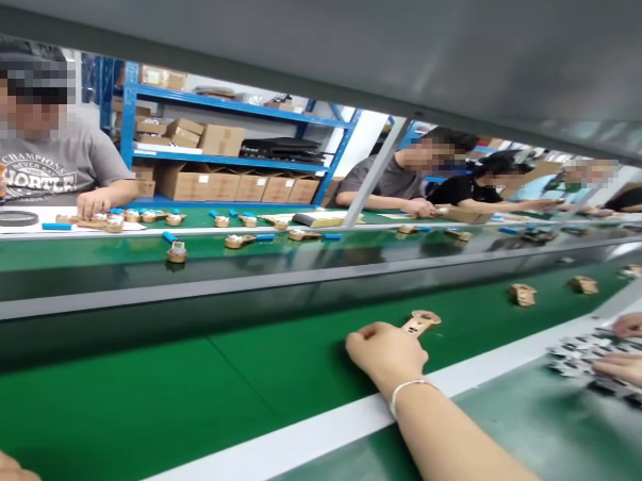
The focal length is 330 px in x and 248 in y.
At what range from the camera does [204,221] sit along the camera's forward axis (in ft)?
3.31

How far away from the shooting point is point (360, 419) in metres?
0.36

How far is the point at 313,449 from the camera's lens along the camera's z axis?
0.957 feet

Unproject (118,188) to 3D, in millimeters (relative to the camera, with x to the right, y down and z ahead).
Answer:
(-589, -228, 905)

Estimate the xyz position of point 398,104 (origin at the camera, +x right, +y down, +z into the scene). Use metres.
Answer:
(0.177, -0.475, 1.123)

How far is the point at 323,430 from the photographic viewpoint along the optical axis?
0.32 meters

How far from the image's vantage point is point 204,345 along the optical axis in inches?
16.05

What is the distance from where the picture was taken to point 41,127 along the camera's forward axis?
0.78 m

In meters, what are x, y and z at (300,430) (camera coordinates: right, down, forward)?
(-0.014, 0.242, 0.310)

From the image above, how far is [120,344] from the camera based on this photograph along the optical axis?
35.8 centimetres

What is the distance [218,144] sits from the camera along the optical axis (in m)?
2.48

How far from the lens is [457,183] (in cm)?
278.4
